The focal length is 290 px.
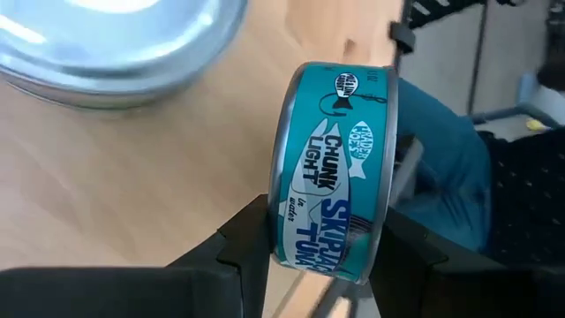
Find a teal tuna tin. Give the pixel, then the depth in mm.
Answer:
(331, 177), 82 mm

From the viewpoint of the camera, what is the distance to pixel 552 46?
269.5cm

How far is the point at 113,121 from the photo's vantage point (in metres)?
0.124

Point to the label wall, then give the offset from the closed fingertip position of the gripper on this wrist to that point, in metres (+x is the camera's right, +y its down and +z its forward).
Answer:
(328, 231), offset (0.003, 0.001, -0.025)

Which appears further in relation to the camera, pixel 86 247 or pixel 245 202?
pixel 245 202

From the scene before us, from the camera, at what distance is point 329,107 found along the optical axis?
8.7cm

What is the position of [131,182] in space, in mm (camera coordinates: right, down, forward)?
(-69, 9, 129)

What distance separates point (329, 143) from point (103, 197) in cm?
10.2

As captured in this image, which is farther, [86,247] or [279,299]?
[279,299]

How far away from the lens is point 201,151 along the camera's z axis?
14.3 cm

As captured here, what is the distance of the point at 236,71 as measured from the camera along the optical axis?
0.491 ft

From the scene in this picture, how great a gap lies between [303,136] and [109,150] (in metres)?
0.091

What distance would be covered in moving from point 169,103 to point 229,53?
0.041m

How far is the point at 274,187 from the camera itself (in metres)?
0.086

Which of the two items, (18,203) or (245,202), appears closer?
(18,203)

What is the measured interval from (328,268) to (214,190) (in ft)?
0.258

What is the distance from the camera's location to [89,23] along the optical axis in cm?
8.8

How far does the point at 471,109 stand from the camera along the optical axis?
2.029 metres

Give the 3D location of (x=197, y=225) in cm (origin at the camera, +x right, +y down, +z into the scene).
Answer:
(-4.4, 3.2, 14.4)
